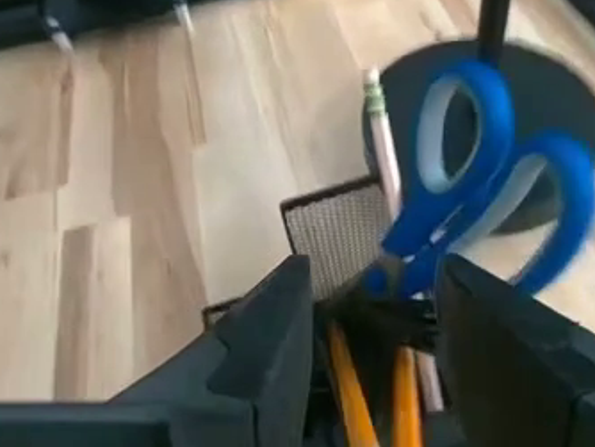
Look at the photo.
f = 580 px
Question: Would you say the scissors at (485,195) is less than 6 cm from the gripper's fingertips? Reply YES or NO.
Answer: NO

